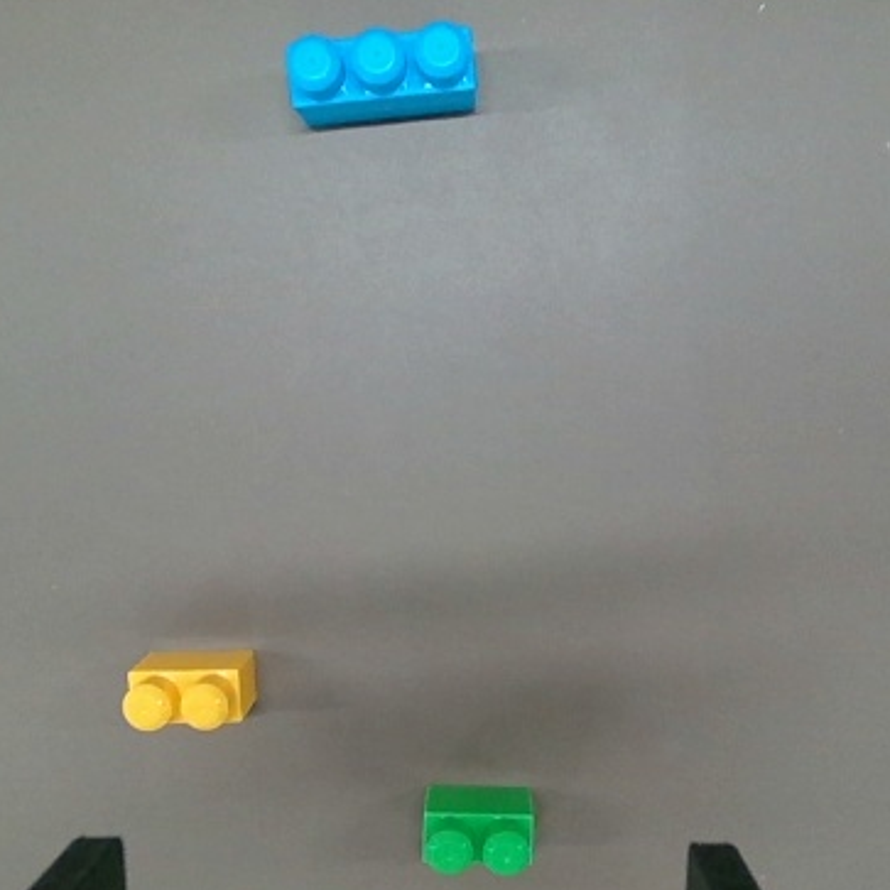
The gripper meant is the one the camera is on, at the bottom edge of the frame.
For the block at pixel [383, 74], what's the left/right correction for the gripper?
a: left by 0.034 meters
b: right by 0.034 meters
a
Along the viewing direction, how far away is the green two-stud brick?
a: 1.705 meters
b: 0.534 meters
c: 0.954 meters
b
Estimate the left/right move needed to align the gripper with the green two-stud brick. Measure in m.
Right by 0.016 meters.
How far ahead of the fingertips, along the gripper's axis, is the block at pixel [383, 74]?
a: 1.027 meters
b: 1.819 meters
c: 0.328 meters
d: 0.580 meters
c
